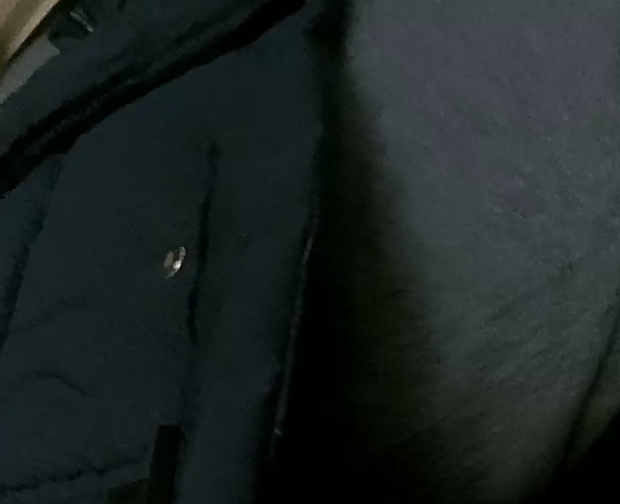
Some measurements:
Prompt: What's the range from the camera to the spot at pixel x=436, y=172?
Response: approx. 20.1 centimeters

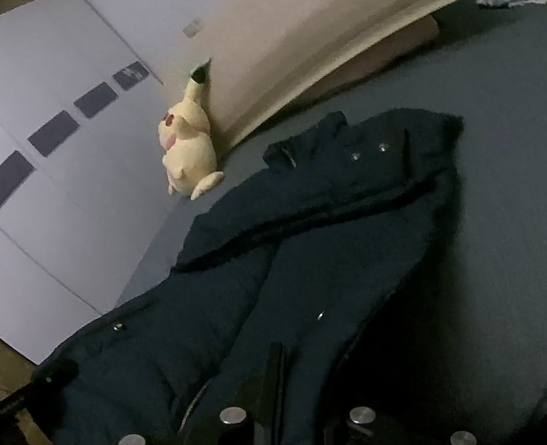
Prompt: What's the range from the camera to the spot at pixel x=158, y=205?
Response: approx. 180.2 centimeters

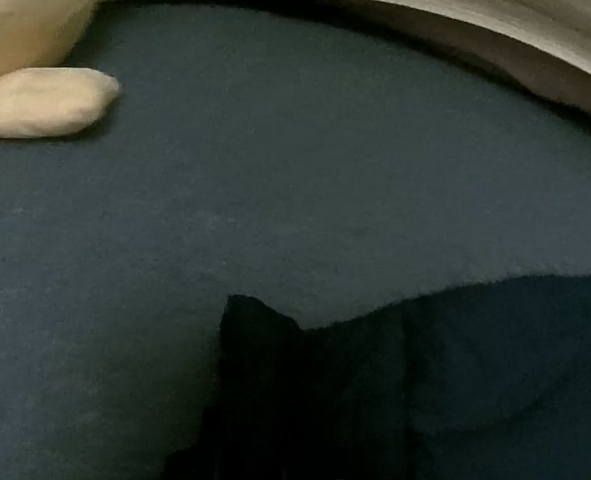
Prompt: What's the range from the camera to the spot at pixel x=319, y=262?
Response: approx. 15.6 centimeters

